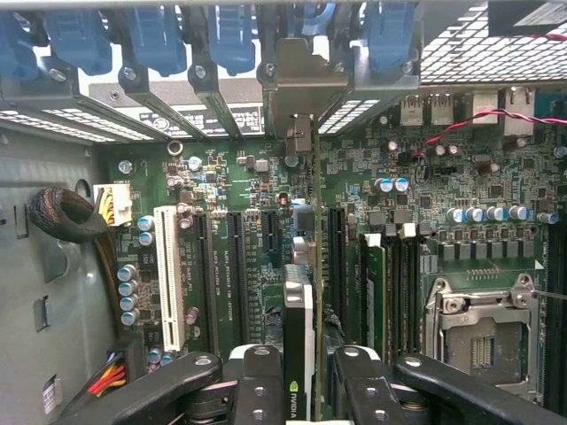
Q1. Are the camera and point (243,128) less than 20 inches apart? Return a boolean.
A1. True

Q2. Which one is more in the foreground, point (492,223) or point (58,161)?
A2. Point (58,161).

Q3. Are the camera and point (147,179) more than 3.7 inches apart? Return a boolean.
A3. True

